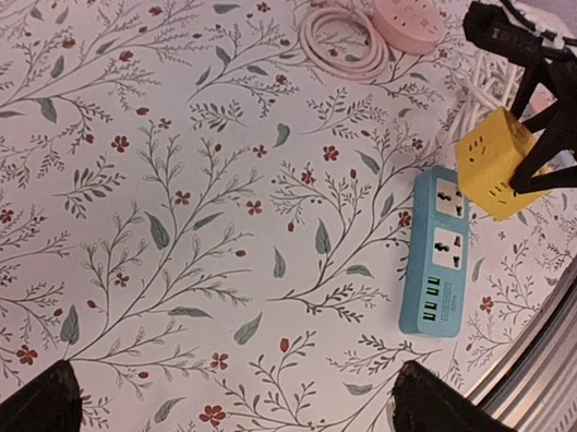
[request] The round pink socket at column 408, row 28, relative to the gripper: left side or right side?
[reply] Measured against the claw, the round pink socket at column 408, row 28 lies right.
[request] The yellow cube at column 501, row 159, relative to the gripper: left side or right side?
[reply] Measured against the claw, the yellow cube at column 501, row 159 lies right.
[request] The strip at column 439, row 250, relative to the gripper: left side or right side?
[reply] Measured against the claw, the strip at column 439, row 250 lies right.
[request] How far past the fingertips, in the pointing direction, is the strip at column 439, row 250, in inches?
[reply] To be level with the strip at column 439, row 250, the gripper must still advance 7.3 inches.
[request] What forward distance along the gripper's pointing direction separates the fingertips from the yellow cube at column 501, row 159, in inches?
[reply] The forward offset of the yellow cube at column 501, row 159 from the gripper's fingertips along the approach axis is 5.9 inches.
[request] How deep is the round pink socket at column 408, row 28 relative to the fingertips, in the gripper's pointing direction, in inches?
[reply] Depth-wise, along the approach, the round pink socket at column 408, row 28 lies in front of the fingers by 14.5 inches.
